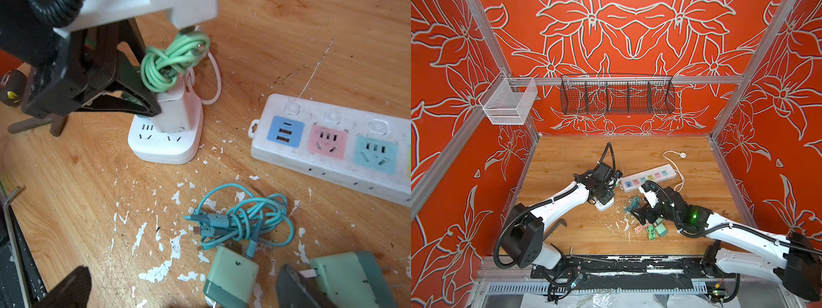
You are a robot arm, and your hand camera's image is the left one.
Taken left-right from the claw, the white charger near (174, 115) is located 0.3 in to the left.
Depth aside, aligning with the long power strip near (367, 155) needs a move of 7.4 in to the right and 0.1 in up.
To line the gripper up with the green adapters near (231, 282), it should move 1.8 in to the right and 3.5 in down.
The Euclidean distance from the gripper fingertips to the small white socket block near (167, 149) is 6.9 in.
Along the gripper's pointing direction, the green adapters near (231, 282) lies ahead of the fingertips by 2.2 in.
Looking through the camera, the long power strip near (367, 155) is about 7.9 in away.
